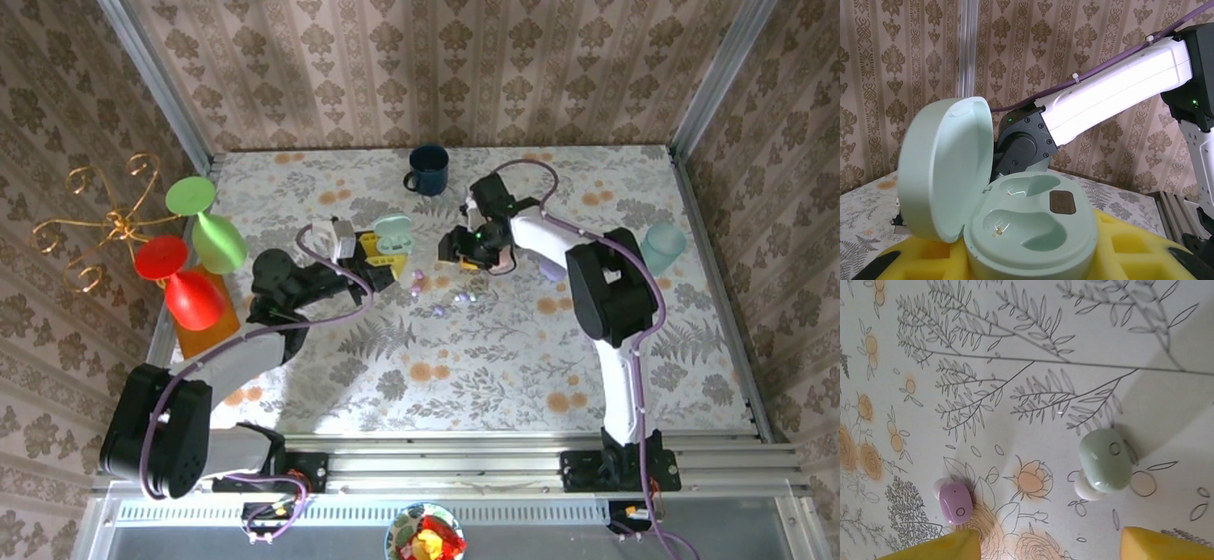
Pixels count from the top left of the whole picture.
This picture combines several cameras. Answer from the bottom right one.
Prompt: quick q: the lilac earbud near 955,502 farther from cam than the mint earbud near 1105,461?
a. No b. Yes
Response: b

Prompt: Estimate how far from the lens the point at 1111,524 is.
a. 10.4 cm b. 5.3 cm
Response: a

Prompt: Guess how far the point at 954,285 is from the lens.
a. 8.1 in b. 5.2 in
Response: b

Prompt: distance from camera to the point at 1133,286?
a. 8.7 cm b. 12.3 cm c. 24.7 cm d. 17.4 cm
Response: a

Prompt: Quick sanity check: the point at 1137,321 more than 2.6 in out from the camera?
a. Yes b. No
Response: a

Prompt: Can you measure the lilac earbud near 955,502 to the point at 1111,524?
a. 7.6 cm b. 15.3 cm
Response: a

